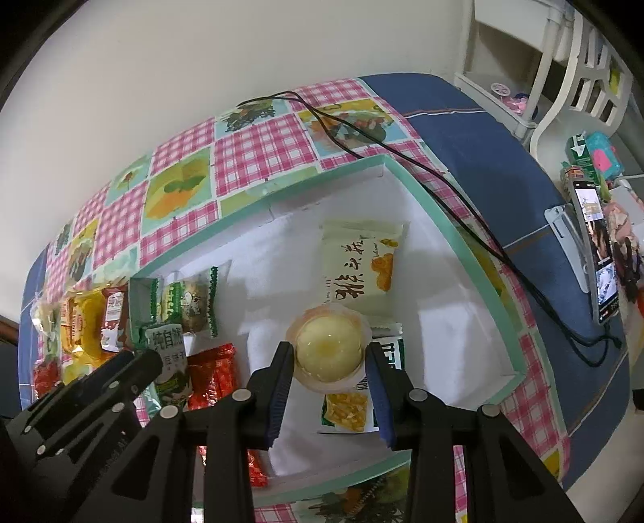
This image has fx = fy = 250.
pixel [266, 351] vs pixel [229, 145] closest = Pixel [266, 351]
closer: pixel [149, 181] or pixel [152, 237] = Pixel [152, 237]
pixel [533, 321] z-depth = 0.167 m
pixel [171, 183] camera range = 0.273 m
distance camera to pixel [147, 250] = 0.245 m
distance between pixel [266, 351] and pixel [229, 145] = 0.275 m
